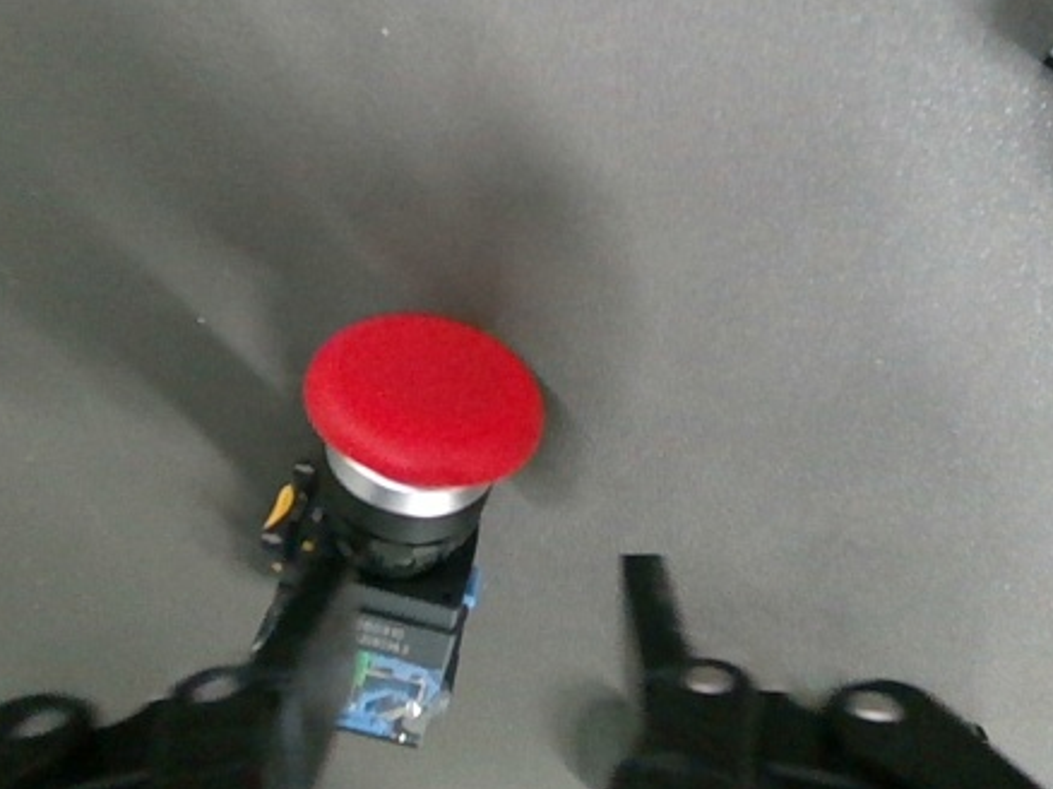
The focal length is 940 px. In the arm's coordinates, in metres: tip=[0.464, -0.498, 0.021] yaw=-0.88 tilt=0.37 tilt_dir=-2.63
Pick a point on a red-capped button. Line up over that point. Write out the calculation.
Red-capped button: pixel (429, 402)
Going straight down, the gripper lands at: (504, 539)
Error right in the picture ≈ -0.007 m
Error up in the picture ≈ 0.048 m
Picture right, in the arm's axes = (cos(yaw), sin(yaw)) = (cos(-0.88), sin(-0.88)) = (0.637, -0.771)
Picture up, in the arm's axes = (-sin(yaw), cos(yaw)) = (0.771, 0.637)
Move = error right * picture right + error up * picture up = -0.007 * (0.637, -0.771) + 0.048 * (0.771, 0.637) = (0.033, 0.036) m
Target = tip + move = (0.464, -0.498) + (0.033, 0.036) = (0.497, -0.462) m
Length of the move = sqrt(0.033^2 + 0.036^2) = 0.049 m
Already lined up (within 0.02 m)? 0.049 >= 0.02, so no
